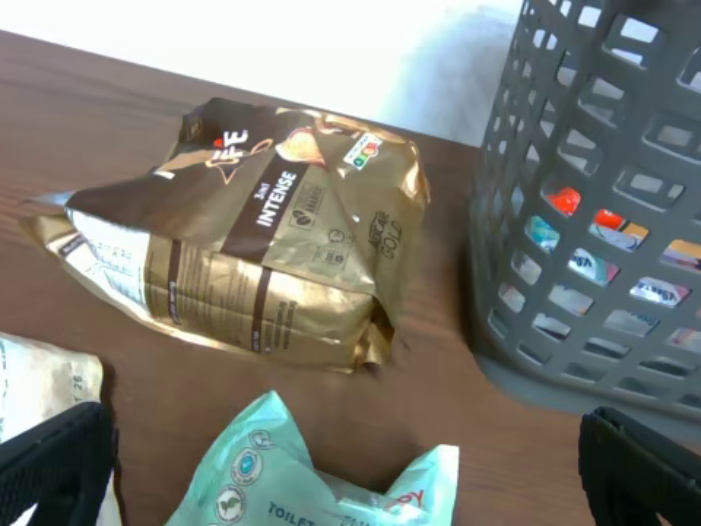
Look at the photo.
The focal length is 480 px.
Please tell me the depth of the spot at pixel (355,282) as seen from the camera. 25.1 centimetres
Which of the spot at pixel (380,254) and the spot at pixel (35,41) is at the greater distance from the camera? The spot at pixel (35,41)
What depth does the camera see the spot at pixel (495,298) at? 29.0 centimetres
